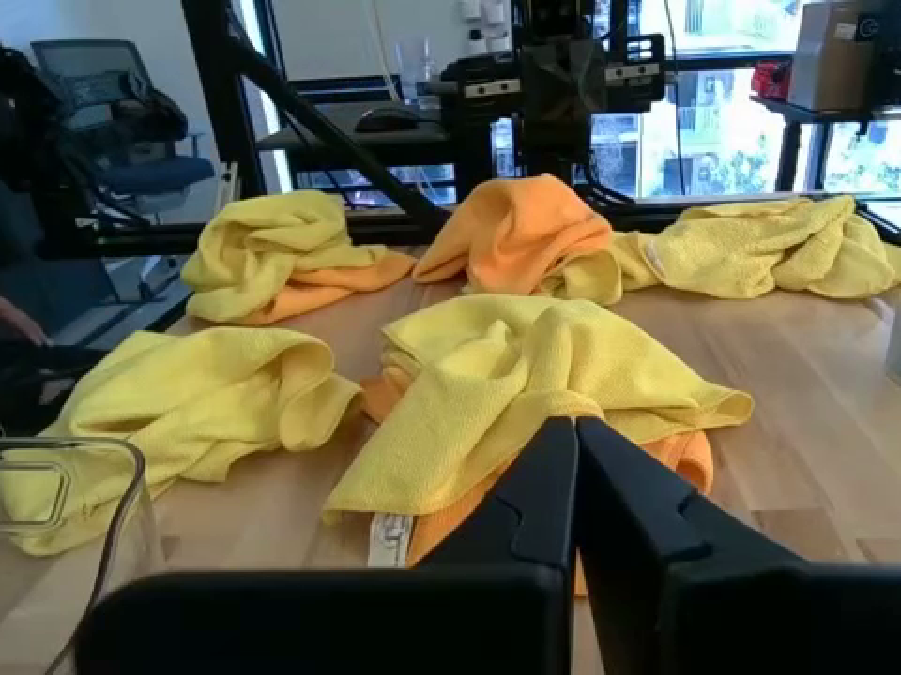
[request] Which side, left or right, should the arm veer to avoid clipping the yellow towel at <216, 394>?
[reply] Right
[request] Splitting the photo down the middle, which half would be safe to throw away if the part of the yellow towel at <216, 394> is needed, right or left?
[reply] Right
